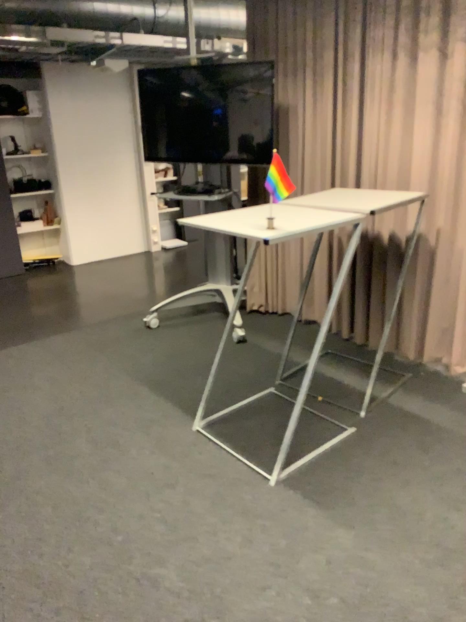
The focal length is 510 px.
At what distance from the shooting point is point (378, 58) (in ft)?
9.75

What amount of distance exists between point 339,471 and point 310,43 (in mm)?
2626

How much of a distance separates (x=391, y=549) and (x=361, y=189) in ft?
6.82

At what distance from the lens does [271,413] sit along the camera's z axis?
2805 millimetres

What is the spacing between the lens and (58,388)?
3139 millimetres

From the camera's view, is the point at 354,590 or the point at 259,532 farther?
the point at 259,532

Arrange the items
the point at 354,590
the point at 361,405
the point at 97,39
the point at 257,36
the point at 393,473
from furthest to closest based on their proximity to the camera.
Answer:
1. the point at 97,39
2. the point at 257,36
3. the point at 361,405
4. the point at 393,473
5. the point at 354,590

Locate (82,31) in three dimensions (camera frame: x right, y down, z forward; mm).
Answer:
(-1180, -2150, 4055)

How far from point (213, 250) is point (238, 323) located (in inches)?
66.0

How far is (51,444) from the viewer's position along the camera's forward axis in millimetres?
2584

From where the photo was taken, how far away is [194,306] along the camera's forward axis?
14.4ft

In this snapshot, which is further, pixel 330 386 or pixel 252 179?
pixel 252 179

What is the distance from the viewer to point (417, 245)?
3010 millimetres

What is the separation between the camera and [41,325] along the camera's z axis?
4133 millimetres

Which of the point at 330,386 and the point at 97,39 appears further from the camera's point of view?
the point at 97,39

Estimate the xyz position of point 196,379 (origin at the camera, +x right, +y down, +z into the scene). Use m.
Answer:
(-0.22, 0.47, 3.23)

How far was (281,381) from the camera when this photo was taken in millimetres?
3145

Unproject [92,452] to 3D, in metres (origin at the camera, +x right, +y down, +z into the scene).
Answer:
(-0.68, 0.72, 2.51)

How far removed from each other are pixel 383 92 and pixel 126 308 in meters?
2.64

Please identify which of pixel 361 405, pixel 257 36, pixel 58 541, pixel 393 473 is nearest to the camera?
pixel 58 541

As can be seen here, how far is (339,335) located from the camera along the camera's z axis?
3.62 m

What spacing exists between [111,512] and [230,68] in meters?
2.85

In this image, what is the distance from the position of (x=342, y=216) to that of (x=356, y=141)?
3.92 ft
